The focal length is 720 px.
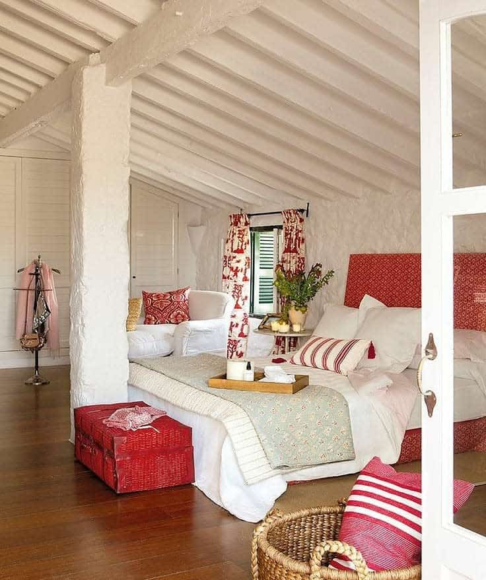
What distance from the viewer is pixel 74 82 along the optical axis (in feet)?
16.6

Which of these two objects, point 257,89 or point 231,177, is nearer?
point 257,89

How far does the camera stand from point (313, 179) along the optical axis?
639 centimetres

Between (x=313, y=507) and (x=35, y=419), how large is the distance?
358 cm

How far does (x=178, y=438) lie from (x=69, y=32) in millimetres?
2764

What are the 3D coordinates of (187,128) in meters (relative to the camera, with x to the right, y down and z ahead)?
(-0.48, -1.39, 6.16)

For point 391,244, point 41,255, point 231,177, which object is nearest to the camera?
point 391,244

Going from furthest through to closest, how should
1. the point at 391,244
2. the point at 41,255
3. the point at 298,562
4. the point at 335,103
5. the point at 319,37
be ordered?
1. the point at 41,255
2. the point at 391,244
3. the point at 335,103
4. the point at 319,37
5. the point at 298,562

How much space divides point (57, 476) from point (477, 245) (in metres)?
3.12

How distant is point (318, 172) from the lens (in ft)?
20.1

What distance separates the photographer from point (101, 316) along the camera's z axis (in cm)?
491

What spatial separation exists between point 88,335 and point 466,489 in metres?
3.18

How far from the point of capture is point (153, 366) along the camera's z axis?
16.9ft

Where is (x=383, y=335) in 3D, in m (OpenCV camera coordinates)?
(0.98, 0.32, 5.03)

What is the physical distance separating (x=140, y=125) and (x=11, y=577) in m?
4.43

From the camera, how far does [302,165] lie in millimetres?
6109

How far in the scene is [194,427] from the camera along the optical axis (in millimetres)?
4238

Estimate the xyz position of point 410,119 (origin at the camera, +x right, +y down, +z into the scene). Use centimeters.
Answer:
(111, -113, 475)

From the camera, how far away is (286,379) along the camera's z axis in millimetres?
4297

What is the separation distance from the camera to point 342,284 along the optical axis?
6457 mm

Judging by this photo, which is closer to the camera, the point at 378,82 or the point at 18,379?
the point at 378,82

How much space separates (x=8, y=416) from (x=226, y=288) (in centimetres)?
299

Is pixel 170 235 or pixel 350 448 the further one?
pixel 170 235
